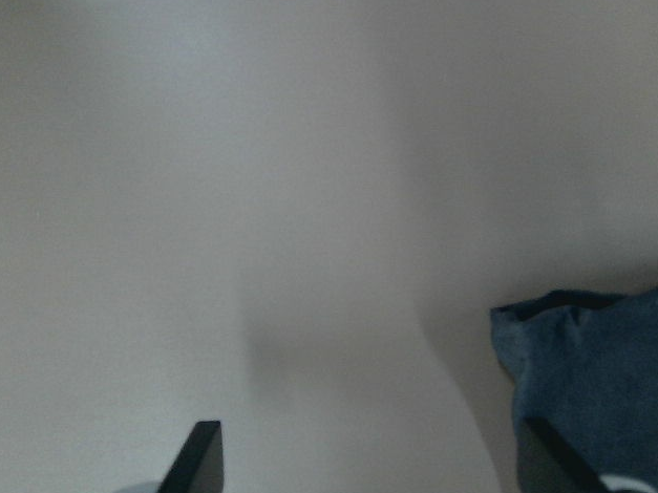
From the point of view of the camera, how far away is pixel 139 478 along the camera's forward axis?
0.654 ft

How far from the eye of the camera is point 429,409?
0.21m

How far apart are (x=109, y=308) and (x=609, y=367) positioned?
0.22 m

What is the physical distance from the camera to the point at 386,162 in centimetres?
24.2

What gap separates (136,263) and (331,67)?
140mm

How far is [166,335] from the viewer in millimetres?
217

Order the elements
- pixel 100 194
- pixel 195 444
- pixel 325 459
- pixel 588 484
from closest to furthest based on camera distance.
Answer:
pixel 588 484
pixel 195 444
pixel 325 459
pixel 100 194

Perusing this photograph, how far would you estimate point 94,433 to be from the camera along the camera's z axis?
205mm

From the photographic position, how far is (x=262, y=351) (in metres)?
0.21

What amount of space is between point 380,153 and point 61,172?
0.16 metres

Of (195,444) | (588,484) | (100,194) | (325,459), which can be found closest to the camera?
(588,484)

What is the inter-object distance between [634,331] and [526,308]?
0.154ft

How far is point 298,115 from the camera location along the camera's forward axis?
0.821 feet

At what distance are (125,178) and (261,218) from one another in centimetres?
7.1

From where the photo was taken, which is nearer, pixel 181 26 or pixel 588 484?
pixel 588 484

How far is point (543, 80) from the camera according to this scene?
0.26 metres

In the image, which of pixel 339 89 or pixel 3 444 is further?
pixel 339 89

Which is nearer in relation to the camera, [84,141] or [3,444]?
[3,444]

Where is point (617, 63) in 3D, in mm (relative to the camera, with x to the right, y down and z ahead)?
(154, -98, 260)

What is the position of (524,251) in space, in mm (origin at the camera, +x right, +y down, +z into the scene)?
(91, 2, 228)

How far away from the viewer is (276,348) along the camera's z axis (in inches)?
8.46

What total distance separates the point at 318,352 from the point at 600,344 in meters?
0.12

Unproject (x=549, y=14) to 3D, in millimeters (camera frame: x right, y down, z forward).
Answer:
(121, -128, 268)
